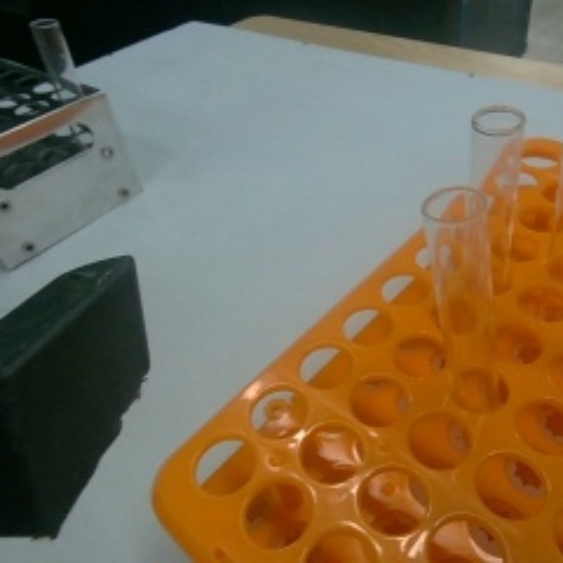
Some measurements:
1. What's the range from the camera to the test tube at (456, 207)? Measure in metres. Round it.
roughly 0.12 m
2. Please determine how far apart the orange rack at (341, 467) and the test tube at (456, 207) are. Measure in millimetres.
roughly 81 mm
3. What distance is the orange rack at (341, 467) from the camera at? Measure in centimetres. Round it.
roughly 15 cm
